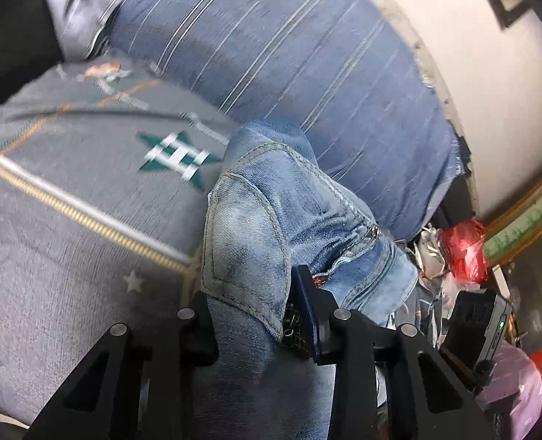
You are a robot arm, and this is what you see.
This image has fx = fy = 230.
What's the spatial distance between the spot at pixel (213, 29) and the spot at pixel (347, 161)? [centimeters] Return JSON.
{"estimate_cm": 41.2}
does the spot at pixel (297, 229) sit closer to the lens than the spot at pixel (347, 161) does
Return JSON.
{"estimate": true}
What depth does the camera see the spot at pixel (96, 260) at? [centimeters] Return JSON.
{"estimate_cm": 12.8}
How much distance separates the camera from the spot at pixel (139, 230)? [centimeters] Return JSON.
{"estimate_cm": 16.5}
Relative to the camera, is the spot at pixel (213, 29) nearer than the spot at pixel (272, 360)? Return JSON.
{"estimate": false}
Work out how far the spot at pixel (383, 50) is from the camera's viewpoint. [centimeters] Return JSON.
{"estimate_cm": 37.0}
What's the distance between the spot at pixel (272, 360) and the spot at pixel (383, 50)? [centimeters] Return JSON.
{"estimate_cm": 59.9}
